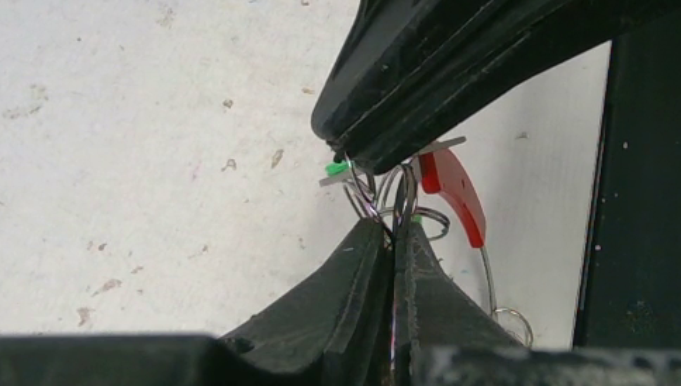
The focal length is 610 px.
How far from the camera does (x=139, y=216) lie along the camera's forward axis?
312 mm

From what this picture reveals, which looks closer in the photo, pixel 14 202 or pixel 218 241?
pixel 218 241

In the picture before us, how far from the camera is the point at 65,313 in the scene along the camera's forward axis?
11.63 inches

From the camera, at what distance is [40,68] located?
0.36 m

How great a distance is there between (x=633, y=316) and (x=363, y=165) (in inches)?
7.34

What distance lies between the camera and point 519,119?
0.31m

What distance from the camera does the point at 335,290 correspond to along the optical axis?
9.8cm

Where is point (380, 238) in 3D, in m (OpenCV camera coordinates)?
(0.009, 0.009, 0.128)

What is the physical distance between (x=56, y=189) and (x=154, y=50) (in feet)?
0.30

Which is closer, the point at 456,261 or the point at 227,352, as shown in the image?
the point at 227,352

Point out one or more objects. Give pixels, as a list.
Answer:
- keyring (456,199)

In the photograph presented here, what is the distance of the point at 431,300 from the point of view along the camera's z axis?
9.2 cm

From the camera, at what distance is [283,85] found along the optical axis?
0.33 m

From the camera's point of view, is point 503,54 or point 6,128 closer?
point 503,54

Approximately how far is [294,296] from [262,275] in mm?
195

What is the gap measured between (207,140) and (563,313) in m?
0.20

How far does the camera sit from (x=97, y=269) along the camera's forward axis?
0.993 ft

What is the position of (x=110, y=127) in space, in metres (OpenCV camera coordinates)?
(-0.120, -0.035, 0.337)
